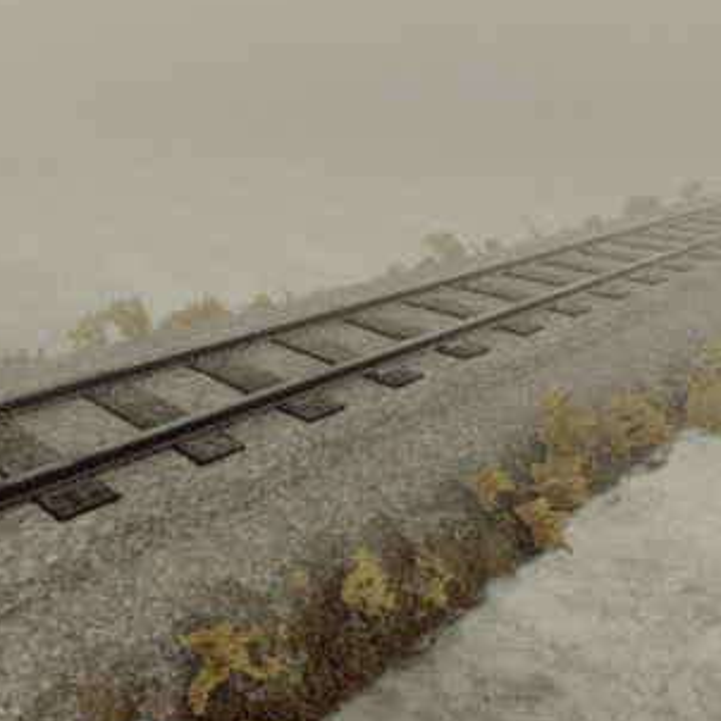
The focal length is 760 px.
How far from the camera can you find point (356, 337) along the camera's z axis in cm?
1039

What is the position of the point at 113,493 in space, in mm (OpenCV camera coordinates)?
(-2064, 1094, 6102)

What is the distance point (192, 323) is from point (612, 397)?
5.62 metres

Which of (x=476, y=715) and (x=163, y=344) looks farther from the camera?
(x=163, y=344)

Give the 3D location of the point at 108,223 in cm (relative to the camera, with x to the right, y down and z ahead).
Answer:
(-757, -410, 2170)

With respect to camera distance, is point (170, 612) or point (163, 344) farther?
point (163, 344)

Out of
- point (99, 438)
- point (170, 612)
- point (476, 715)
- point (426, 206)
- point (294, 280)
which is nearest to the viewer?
point (170, 612)

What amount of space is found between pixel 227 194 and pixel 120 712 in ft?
84.0

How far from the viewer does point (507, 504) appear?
297 inches

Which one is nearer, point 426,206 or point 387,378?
point 387,378

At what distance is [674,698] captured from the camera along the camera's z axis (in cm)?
608

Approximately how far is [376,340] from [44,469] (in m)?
5.29

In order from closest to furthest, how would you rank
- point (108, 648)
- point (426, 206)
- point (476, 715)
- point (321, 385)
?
point (108, 648) < point (476, 715) < point (321, 385) < point (426, 206)

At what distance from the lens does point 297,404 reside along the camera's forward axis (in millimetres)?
8041

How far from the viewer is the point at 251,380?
28.1 ft

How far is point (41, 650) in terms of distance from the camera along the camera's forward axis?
468cm

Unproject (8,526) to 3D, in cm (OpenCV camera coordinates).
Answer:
(-275, 129, 560)

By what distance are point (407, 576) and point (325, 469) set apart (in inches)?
52.5

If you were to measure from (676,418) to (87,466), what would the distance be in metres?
7.34

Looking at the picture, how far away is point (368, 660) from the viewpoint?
5.75m

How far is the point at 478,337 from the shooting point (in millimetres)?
10733
